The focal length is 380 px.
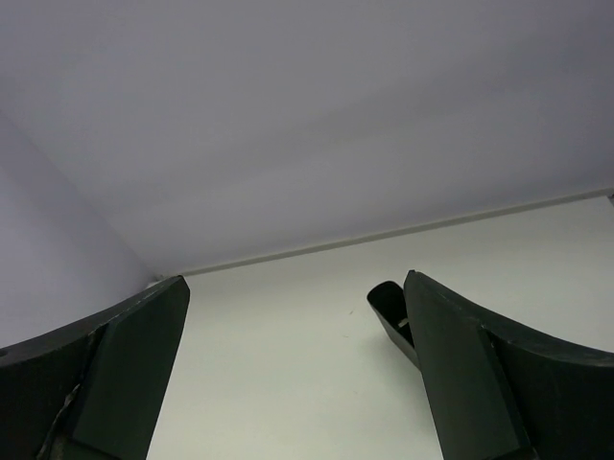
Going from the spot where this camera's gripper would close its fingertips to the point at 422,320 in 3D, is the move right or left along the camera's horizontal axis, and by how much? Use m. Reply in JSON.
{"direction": "right", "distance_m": 0.044}

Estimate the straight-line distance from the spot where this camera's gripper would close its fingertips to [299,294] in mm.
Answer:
640

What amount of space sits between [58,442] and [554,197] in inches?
32.56

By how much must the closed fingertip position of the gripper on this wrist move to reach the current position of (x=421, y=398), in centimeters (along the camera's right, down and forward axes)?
(15.9, 20.6, 36.3)

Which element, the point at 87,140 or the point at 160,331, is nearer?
the point at 160,331

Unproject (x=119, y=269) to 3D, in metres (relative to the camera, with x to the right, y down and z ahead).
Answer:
(-0.509, 0.099, 1.013)

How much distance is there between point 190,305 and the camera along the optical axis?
91.0 centimetres

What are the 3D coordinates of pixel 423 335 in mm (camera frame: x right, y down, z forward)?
(39, 35, 128)

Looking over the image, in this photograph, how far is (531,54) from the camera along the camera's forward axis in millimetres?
570

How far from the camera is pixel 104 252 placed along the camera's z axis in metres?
0.98

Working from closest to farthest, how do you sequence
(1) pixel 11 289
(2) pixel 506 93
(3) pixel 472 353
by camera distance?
(3) pixel 472 353, (2) pixel 506 93, (1) pixel 11 289

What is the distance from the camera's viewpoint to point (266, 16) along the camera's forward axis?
2.005 feet

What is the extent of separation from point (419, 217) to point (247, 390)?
489 mm

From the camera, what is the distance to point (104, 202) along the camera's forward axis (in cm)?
98.5

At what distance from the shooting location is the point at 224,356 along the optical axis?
730 mm

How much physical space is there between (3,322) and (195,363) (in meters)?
0.40

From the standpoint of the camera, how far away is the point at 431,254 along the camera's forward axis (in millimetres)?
716

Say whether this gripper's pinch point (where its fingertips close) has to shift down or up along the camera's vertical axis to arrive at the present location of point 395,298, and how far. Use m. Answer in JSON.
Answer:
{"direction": "down", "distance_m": 0.076}

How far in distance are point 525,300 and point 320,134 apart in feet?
1.49

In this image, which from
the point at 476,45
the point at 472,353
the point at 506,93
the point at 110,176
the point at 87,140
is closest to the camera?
the point at 472,353

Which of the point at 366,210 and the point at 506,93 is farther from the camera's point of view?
the point at 366,210

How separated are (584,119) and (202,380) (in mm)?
802

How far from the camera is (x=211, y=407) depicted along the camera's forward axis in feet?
2.11

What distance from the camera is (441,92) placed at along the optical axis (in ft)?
2.09

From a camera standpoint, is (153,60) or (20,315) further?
(20,315)

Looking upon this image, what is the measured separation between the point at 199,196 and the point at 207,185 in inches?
1.86

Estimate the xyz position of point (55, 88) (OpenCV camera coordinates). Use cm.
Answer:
(-53.1, -30.2, 78.4)
